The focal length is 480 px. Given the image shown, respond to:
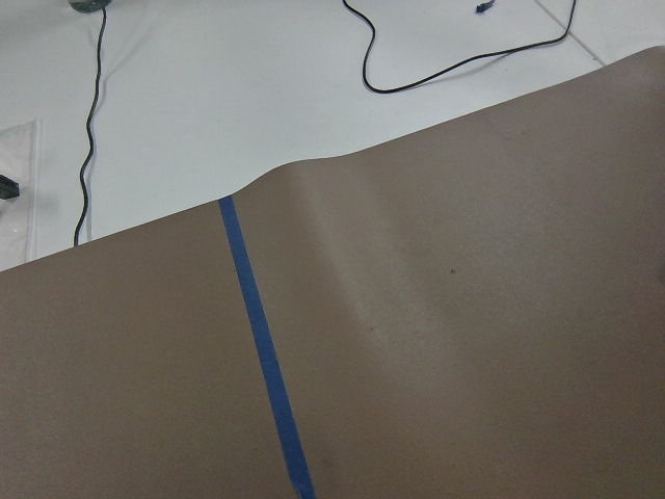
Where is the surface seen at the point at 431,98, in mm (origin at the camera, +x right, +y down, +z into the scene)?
(108, -169, 529)

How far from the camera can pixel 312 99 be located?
550 mm

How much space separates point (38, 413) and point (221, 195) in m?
0.266

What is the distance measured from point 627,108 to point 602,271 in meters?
0.141

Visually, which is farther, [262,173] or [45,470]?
[262,173]

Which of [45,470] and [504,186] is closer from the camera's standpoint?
[45,470]

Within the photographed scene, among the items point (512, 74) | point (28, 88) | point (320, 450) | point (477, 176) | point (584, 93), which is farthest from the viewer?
point (28, 88)

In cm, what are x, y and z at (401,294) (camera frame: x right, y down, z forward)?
(4.1, 2.5, 29.0)

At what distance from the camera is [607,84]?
359mm

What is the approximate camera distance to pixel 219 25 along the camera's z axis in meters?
0.646

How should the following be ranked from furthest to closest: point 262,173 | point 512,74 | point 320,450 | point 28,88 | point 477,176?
point 28,88, point 512,74, point 262,173, point 477,176, point 320,450

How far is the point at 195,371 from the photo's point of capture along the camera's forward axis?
11.05 inches

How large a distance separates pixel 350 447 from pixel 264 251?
5.30 inches

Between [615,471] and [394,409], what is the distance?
4.22 inches

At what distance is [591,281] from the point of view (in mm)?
279

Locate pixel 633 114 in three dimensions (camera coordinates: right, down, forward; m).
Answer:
(0.212, -0.097, 0.341)

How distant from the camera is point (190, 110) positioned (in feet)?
1.849

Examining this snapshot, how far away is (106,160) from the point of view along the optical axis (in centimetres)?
53.7

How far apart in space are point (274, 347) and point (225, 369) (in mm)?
30

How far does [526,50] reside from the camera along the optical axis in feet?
1.805

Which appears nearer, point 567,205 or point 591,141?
point 567,205

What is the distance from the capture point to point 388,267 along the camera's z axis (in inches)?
11.84
